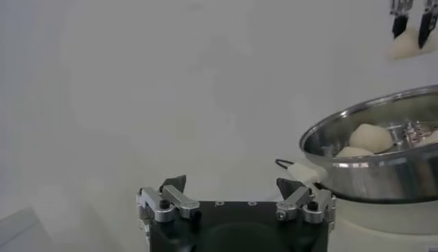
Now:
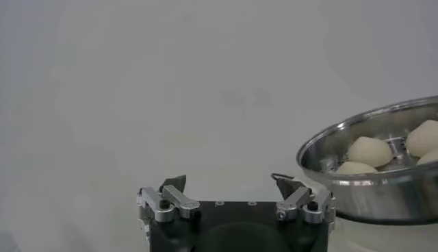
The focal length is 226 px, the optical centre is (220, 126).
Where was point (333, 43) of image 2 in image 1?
[339, 32]
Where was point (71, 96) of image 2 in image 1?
[83, 83]
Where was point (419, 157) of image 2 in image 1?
[416, 142]
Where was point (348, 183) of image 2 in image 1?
[347, 165]
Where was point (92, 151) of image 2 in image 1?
[103, 136]
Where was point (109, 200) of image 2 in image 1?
[119, 182]
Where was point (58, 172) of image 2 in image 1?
[72, 155]
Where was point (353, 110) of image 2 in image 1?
[357, 100]
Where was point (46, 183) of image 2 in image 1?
[60, 165]
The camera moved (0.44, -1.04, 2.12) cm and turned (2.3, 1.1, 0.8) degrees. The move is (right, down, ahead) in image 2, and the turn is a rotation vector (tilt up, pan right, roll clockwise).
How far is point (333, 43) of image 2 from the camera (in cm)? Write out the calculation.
In image 1: (339, 32)
Lens distortion: small
Without the rotation = (339, 32) rotated by (-2.3, -1.1, -0.8) degrees = (330, 42)
Disparity in x = 330 - 333 = -3 px, too small to triangulate
Depth by eye ≈ 64.7 cm
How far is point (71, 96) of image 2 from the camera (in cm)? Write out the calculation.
In image 1: (83, 83)
Lens distortion: small
Without the rotation = (83, 83) rotated by (-2.3, -1.1, -0.8) degrees = (77, 94)
Disparity in x = 77 - 71 = 6 px, too small to triangulate
Depth by eye ≈ 59.0 cm
